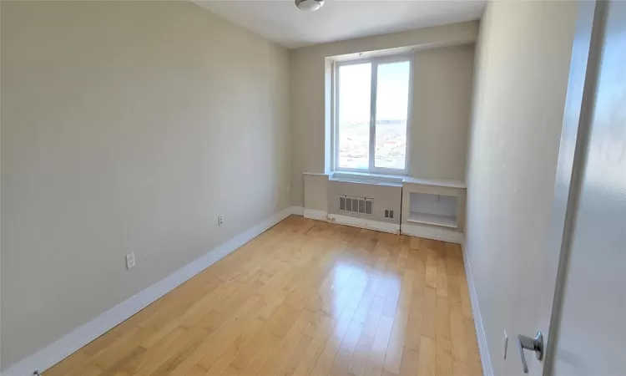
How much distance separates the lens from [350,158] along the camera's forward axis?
14.8 ft

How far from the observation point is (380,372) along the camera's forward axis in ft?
5.71

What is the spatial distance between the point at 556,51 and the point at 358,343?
1855 mm

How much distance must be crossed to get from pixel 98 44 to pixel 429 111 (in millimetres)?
3440

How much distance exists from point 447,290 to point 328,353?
1.30 m

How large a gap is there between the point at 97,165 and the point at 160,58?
1026 mm

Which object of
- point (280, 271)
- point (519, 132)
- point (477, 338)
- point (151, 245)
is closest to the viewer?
point (519, 132)

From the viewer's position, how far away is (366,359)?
1.83m

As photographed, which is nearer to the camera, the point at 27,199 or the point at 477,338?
the point at 27,199

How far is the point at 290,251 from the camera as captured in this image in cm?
337

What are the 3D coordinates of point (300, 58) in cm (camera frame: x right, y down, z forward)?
(-19, -187, 424)

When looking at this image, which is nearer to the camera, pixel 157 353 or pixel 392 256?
pixel 157 353

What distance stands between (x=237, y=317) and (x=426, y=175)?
115 inches

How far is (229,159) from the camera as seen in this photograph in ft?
10.9

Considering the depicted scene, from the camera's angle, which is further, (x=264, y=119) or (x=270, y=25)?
(x=264, y=119)

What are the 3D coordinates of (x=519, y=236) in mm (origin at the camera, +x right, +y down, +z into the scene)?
(890, 207, 1265)

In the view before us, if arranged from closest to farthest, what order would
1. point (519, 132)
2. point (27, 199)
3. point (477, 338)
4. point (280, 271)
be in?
1. point (519, 132)
2. point (27, 199)
3. point (477, 338)
4. point (280, 271)

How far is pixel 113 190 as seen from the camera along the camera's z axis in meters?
2.12

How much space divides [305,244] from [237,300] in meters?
1.28

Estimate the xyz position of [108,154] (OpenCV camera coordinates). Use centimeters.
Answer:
(-144, -23, 207)

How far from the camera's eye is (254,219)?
3814mm

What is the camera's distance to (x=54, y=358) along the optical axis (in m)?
1.82

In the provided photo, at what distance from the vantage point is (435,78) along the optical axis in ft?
12.1
